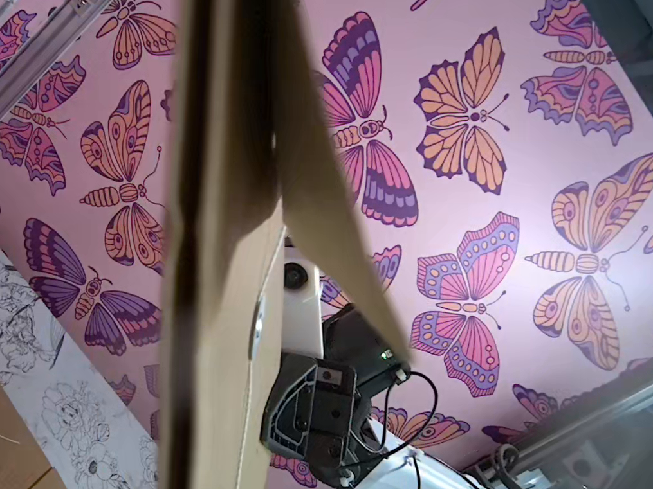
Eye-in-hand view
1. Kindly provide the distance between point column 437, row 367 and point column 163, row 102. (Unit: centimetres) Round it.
64 centimeters
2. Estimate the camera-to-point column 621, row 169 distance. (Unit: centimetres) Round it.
82 centimeters
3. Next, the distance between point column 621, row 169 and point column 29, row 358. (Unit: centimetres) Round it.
94 centimeters
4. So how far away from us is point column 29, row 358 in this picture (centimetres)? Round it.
56 centimeters
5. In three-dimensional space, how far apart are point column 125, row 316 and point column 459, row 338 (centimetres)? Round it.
59 centimeters
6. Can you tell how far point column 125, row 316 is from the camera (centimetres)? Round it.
74 centimeters
